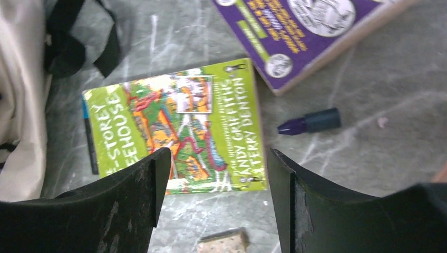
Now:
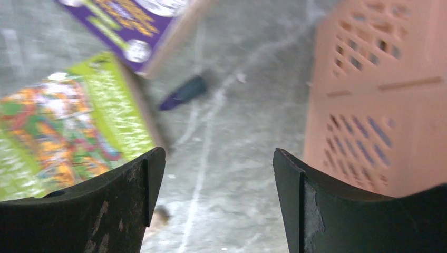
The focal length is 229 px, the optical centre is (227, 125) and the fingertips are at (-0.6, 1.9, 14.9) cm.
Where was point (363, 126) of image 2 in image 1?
out of view
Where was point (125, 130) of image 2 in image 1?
[236, 142]
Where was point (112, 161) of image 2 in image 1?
[214, 169]
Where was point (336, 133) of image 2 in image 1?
out of view
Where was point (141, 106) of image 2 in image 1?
[260, 123]
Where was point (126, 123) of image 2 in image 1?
[240, 136]
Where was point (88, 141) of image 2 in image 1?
[196, 142]
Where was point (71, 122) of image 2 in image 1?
[187, 118]
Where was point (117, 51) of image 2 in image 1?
[256, 60]
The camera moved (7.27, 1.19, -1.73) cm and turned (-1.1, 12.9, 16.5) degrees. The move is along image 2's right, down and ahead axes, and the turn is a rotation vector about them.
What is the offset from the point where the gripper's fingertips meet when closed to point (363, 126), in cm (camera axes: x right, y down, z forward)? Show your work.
Same point in image 1: out of view, so can't triangulate
Depth ≈ 14.9 cm
Right of the camera = (x − centre x) × depth ÷ focal length = (363 − 227) × 14.9 ÷ 229 = 8.8 cm
Down from the camera = (y − centre y) × depth ÷ focal length = (126 − 125) × 14.9 ÷ 229 = 0.1 cm
From the fingertips = (right, down, depth) − fingertips = (8.8, 0.1, 14.9) − (-0.6, 1.9, 14.9) = (9.4, -1.8, 0.0) cm
Between the fingers? no
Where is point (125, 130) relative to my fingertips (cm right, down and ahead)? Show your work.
Same point in image 1: (236, 142)
Lens distortion: small
Without the rotation = (236, 142) rotated by (1.1, -12.9, -16.5) degrees = (189, 142)
Disparity in x = 189 − 125 = 64 px
Pixels from centre = 189 − 227 = -38 px
Depth = (focal length × move right − pixels from centre × move ahead) ÷ disparity = (229 × 7.27 − (-38) × (-1.73)) ÷ 64 = (1664.83 − 65.74) ÷ 64 = 1599.09 ÷ 64 = 25.0 cm
Right of the camera ≈ -11.3 cm
Down from the camera ≈ 0.6 cm
From the fingertips = (right, down, depth) − fingertips = (-11.3, 0.6, 25.0) − (-0.6, 1.9, 14.9) = (-10.7, -1.3, 10.1) cm
Between the fingers? no
